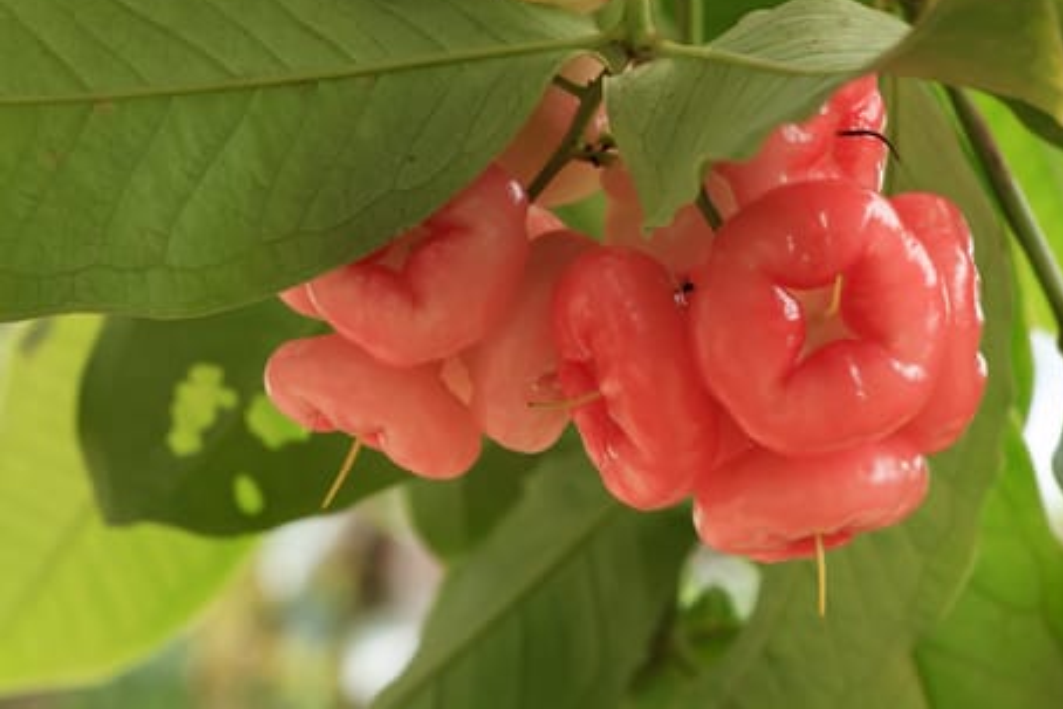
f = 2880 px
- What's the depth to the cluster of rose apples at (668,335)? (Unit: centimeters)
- Roughly 45.6 centimeters from the viewpoint.
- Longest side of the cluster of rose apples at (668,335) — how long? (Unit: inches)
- Roughly 4.4 inches.
